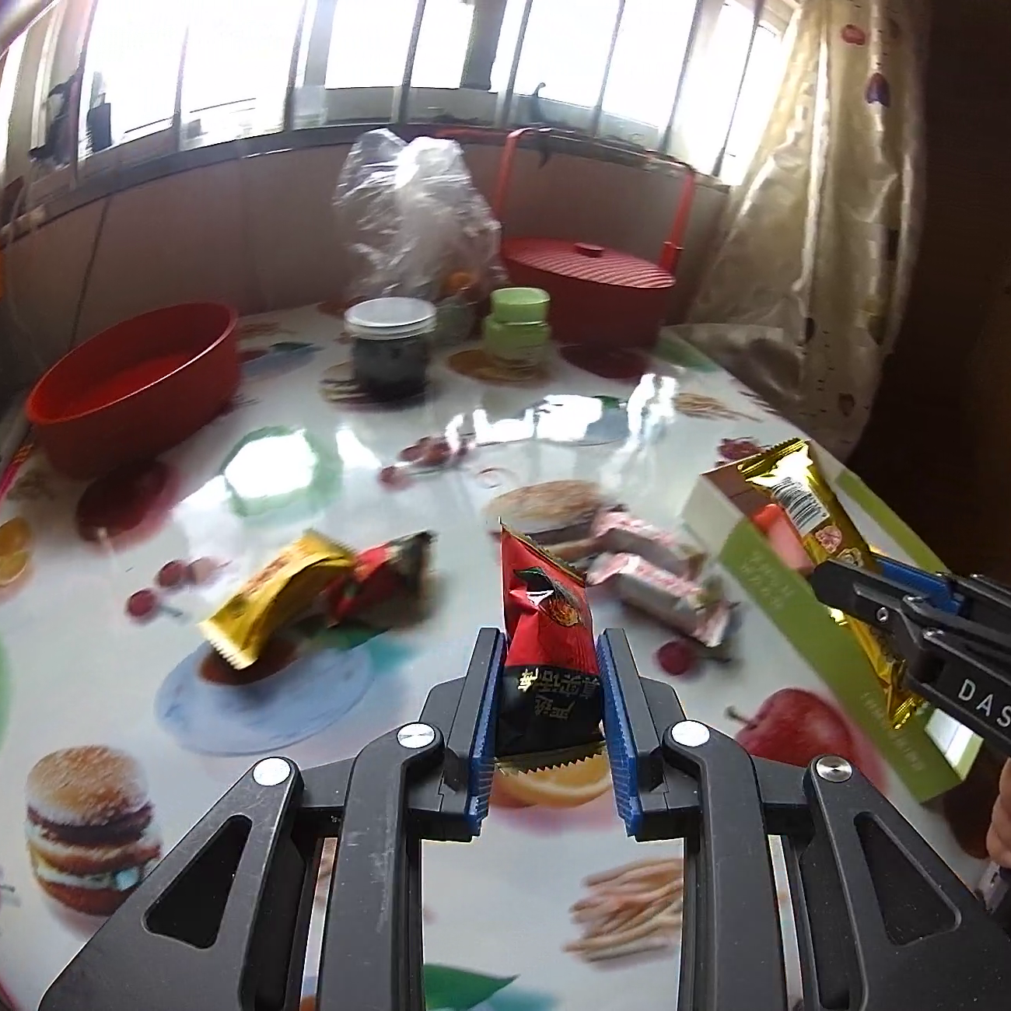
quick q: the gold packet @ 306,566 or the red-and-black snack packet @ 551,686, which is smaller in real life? the red-and-black snack packet
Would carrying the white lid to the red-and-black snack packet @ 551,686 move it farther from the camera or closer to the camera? closer
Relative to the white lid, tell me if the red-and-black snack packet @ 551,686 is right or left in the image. right
